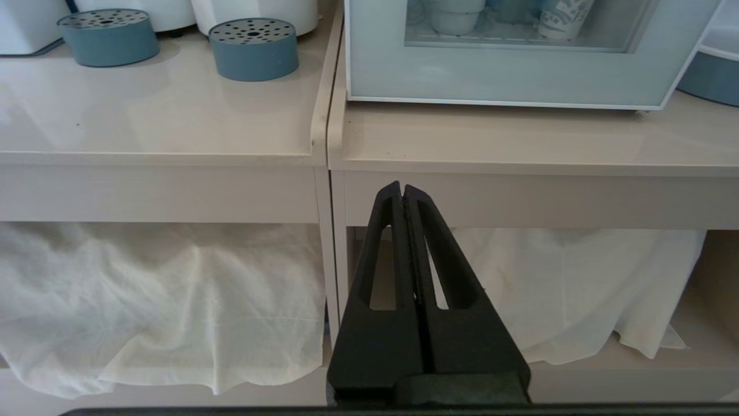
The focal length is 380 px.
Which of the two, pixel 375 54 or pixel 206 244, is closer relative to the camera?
pixel 375 54

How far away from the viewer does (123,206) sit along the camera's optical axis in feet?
1.427

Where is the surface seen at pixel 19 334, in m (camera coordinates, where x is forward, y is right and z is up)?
(0.709, -0.655, -0.229)

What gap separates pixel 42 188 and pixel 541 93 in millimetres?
576

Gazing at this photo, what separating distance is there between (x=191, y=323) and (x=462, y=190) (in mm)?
560

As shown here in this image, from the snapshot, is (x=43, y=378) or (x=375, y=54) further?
(x=43, y=378)

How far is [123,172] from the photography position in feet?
1.310

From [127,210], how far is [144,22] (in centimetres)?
30.5

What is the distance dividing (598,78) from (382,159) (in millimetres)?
270

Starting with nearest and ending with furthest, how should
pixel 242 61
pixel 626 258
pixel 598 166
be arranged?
pixel 598 166 < pixel 242 61 < pixel 626 258

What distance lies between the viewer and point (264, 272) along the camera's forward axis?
681mm

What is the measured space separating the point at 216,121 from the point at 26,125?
21.0cm

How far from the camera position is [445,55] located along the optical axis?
412 mm

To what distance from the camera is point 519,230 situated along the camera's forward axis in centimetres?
60.9

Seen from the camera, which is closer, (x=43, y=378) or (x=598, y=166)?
(x=598, y=166)

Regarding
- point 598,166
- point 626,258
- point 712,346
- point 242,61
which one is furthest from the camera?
point 712,346

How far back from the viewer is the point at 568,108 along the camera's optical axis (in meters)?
0.474

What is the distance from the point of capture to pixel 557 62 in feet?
1.358

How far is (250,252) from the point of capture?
26.56 inches

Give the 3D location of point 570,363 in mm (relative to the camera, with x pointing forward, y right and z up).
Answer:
(751, 412, -303)

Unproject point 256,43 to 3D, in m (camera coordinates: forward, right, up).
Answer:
(0.489, -0.144, 0.221)

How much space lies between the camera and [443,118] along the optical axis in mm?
450

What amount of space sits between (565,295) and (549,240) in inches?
5.34
